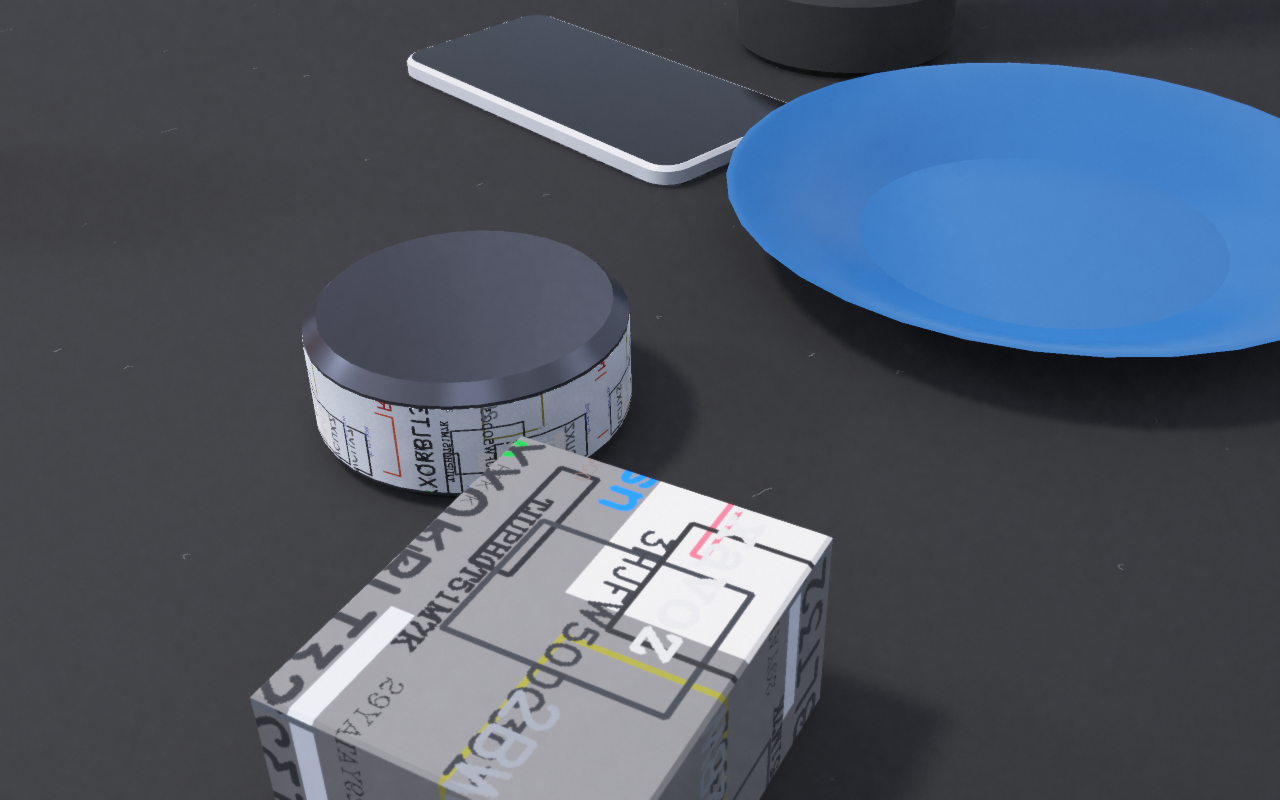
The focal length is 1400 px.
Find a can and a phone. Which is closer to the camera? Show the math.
Can: pixel (466, 357), depth ≈ 34.1 cm
Phone: pixel (597, 96), depth ≈ 54.2 cm
Comparison: 34.1 < 54.2
Closer: can
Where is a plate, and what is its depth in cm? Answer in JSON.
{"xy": [1027, 206], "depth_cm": 46.9}
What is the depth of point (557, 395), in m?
0.339
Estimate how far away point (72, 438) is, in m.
0.375
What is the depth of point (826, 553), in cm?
26.7
